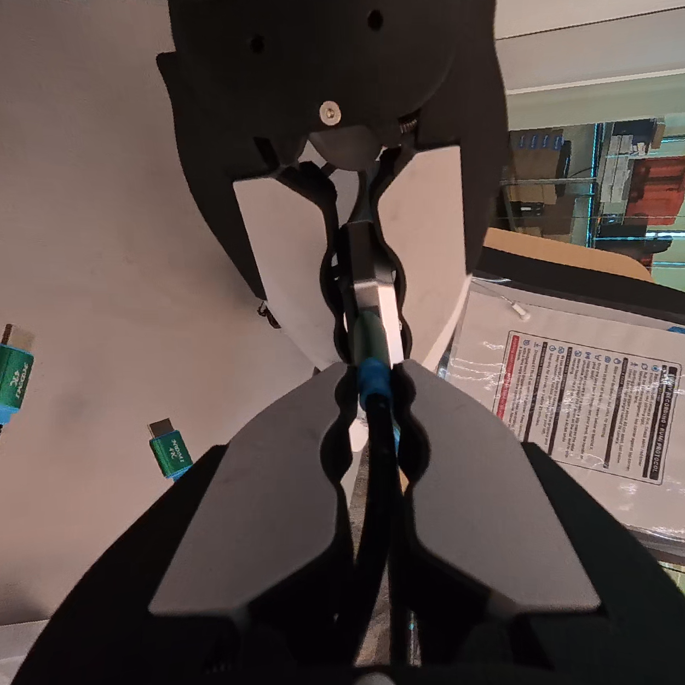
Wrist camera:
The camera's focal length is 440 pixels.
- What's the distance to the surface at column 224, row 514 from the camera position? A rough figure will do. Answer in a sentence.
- In this image, the depth of the surface at column 224, row 514 is roughly 8 centimeters.
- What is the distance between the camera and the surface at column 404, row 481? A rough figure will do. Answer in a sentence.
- From the viewpoint of this photo, the surface at column 404, row 481 is 32 centimeters away.
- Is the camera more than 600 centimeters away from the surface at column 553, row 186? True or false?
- False
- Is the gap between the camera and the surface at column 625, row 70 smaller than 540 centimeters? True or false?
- True
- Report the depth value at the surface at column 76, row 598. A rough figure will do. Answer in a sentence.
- From the viewpoint of this photo, the surface at column 76, row 598 is 6 centimeters away.
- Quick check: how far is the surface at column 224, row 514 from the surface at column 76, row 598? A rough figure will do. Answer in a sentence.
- The segment joining the surface at column 224, row 514 and the surface at column 76, row 598 has a length of 2 centimeters.
